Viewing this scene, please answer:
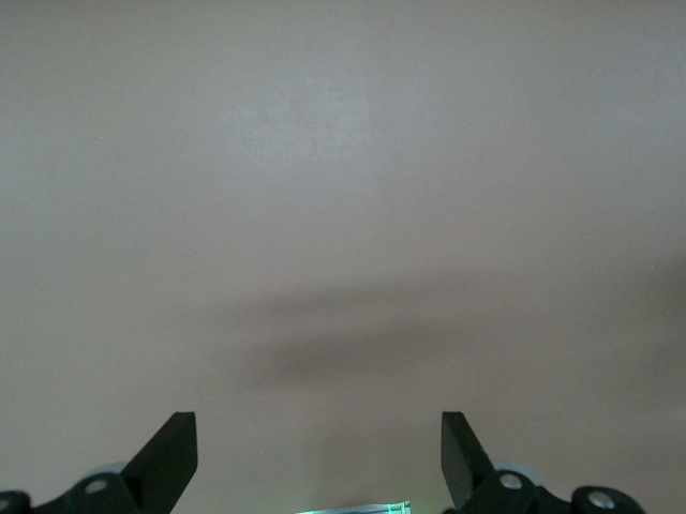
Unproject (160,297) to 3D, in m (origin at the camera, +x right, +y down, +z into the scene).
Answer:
(-0.280, 0.053, 0.623)

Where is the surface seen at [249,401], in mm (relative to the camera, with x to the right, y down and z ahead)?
(-153, 220, 654)

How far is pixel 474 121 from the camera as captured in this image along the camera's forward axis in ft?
1.95

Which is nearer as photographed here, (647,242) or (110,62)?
(110,62)

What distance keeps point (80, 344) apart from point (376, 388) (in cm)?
46.1

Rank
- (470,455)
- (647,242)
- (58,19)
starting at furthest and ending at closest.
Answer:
1. (647,242)
2. (58,19)
3. (470,455)

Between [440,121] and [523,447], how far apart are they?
540 millimetres

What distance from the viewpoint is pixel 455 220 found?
61.6 centimetres

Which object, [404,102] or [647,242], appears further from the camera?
[647,242]

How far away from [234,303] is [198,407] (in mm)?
181

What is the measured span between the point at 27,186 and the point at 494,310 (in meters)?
0.71

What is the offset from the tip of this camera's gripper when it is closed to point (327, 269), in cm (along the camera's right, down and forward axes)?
(-1.8, -5.1, 45.8)

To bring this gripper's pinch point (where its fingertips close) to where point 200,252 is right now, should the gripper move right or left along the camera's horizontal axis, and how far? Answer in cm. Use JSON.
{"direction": "left", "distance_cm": 20.4}

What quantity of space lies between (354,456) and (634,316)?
0.50 metres

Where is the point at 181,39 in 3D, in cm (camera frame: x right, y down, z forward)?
(-22.5, -30.4, 56.3)

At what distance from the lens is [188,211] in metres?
0.60

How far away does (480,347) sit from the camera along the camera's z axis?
0.65 metres

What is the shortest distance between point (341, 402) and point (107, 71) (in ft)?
1.93

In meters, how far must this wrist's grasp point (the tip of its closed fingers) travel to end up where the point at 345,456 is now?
0.57

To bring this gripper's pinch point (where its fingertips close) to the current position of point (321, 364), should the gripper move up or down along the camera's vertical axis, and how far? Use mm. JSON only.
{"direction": "down", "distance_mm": 98}

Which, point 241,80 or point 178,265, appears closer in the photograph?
point 241,80

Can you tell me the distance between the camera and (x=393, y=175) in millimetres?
603

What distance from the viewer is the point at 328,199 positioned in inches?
23.84

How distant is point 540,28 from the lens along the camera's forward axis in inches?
22.60

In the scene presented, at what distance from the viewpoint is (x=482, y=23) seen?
0.57 meters

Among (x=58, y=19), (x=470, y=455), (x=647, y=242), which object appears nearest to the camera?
(x=470, y=455)

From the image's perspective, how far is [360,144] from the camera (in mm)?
594
